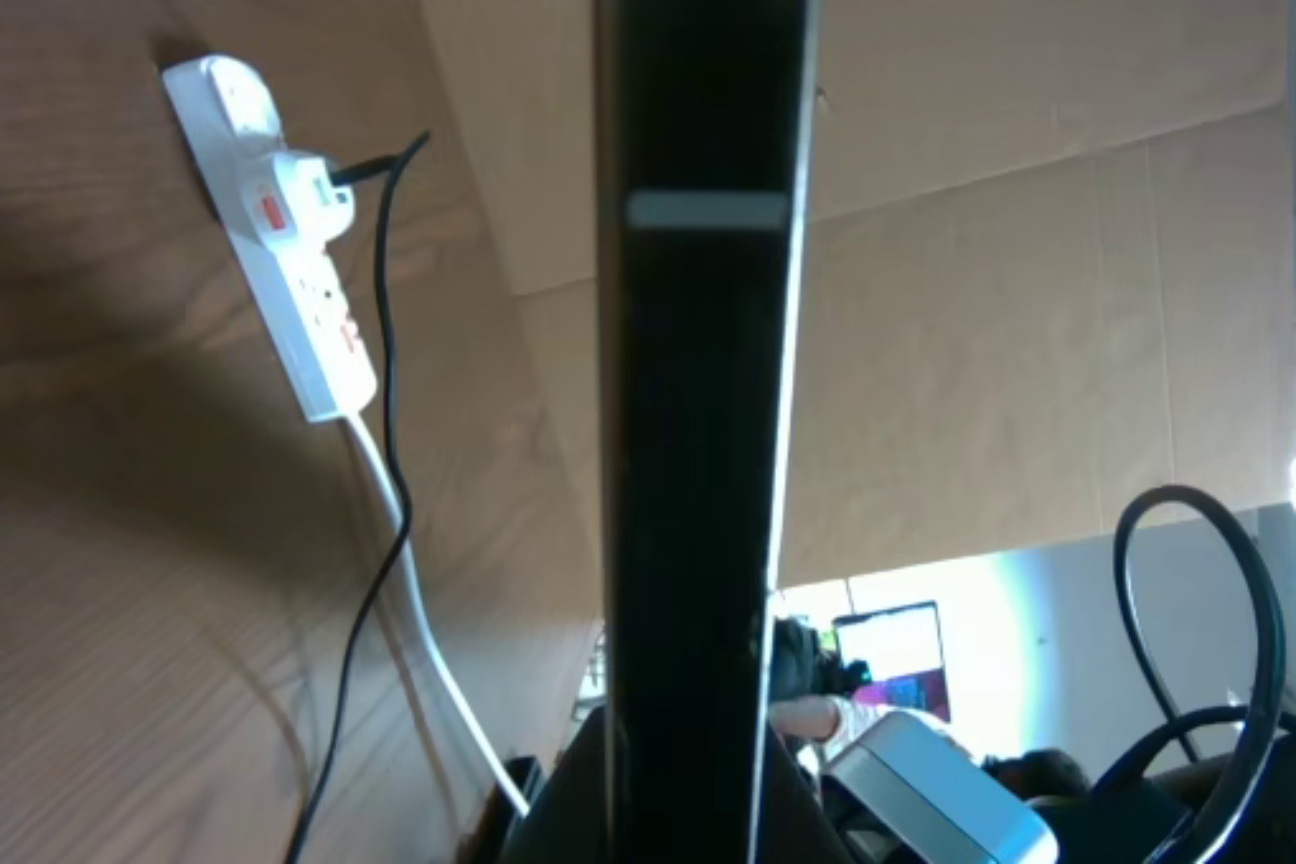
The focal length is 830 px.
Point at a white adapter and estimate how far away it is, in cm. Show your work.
Location: (285, 212)
Opposite edges: (234, 252), (351, 202)
Apparent size = √((351 − 234)² + (252 − 202)²) = 127 px
Actual size ≈ 7.0 cm
Distance from the camera = focal length × actual size ÷ apparent size = 830 × 7.0 ÷ 127 = 45.7 cm
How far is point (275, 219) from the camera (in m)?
0.45
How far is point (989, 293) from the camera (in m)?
0.85
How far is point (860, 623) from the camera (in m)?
2.94
